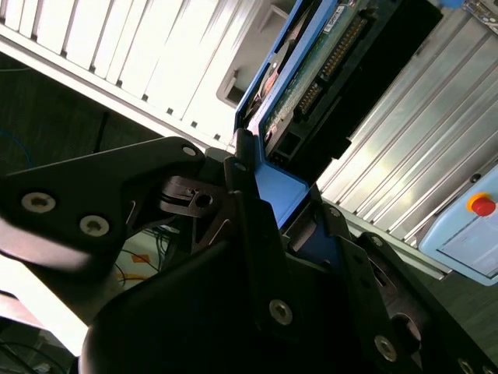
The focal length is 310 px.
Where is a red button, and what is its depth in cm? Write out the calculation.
Pixel: (483, 206)
Endpoints: (476, 200), (491, 213)
Apparent size = √((491 − 476)² + (213 − 200)²) = 20 px
Real size ≈ 2.9 cm
Distance from the camera = focal length × real size / apparent size = 310 × 2.9 / 20 = 45.0 cm
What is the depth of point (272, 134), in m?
0.144
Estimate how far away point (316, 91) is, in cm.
12.3
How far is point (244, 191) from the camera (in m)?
0.104
